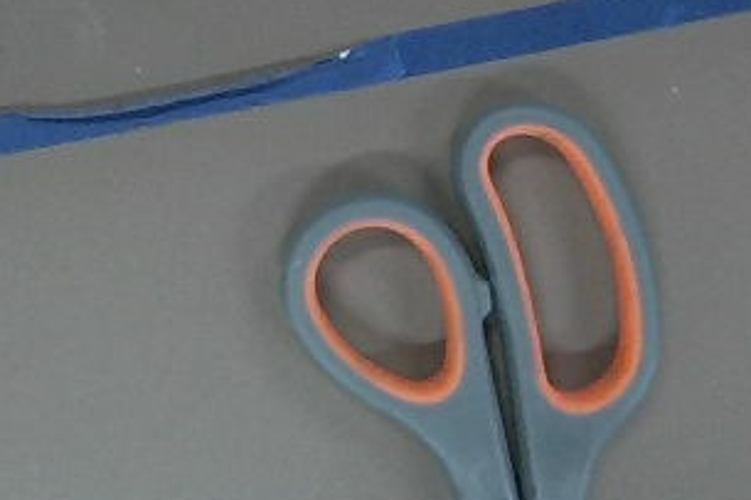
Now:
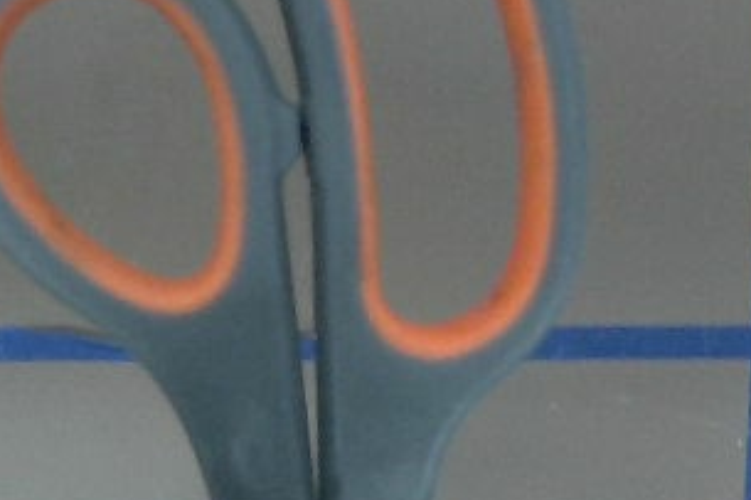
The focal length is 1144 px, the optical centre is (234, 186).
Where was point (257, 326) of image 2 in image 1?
moved
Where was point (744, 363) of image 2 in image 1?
out of view
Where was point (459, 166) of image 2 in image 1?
out of view
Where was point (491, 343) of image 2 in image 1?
moved
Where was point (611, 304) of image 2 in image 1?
out of view
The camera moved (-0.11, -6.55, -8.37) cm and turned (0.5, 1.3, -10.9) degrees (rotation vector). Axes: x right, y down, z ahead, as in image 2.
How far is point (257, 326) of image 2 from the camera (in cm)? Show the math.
Match in image 1: it moved, so can't triangulate
Estimated depth ≈ 14.3 cm
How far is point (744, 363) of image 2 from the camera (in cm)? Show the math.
Match in image 1: out of view, so can't triangulate
Estimated depth ≈ 33.6 cm
